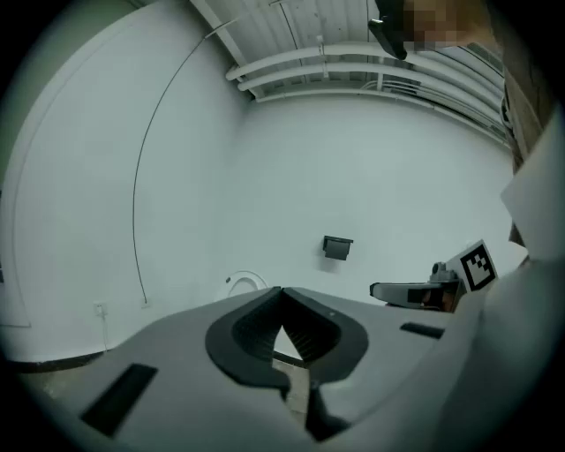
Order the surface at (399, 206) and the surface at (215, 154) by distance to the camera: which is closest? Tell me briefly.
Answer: The surface at (399, 206) is closer to the camera.
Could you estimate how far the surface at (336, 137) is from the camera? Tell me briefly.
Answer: Maybe 976 millimetres.
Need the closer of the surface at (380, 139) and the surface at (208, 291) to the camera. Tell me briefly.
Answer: The nearer one is the surface at (380, 139).
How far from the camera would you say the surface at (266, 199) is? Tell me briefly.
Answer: I'd say 1088 millimetres.
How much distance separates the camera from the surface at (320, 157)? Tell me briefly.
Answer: 992 millimetres from the camera.
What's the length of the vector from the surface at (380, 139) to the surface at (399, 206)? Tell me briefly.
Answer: Roughly 597 millimetres in a straight line.
